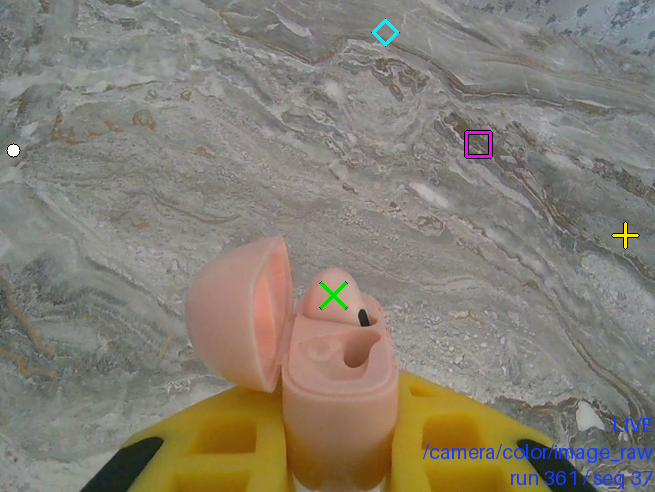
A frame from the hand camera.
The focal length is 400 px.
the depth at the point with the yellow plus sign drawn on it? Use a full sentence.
The estimated depth of the point with the yellow plus sign drawn on it from the camera is 13.6 inches.
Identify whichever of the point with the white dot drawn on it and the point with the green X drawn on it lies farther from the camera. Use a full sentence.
Comparing how far the point with the white dot drawn on it and the point with the green X drawn on it are from the camera, the farther is the point with the white dot drawn on it.
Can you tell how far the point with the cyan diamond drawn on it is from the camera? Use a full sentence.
The point with the cyan diamond drawn on it lies at roughly 14.4 inches from the camera.
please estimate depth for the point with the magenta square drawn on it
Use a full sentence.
Seen from the camera, the point with the magenta square drawn on it lies at a depth of 13.3 inches.
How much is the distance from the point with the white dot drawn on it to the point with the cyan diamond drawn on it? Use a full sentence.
The direct distance between the point with the white dot drawn on it and the point with the cyan diamond drawn on it works out to 12.0 inches.
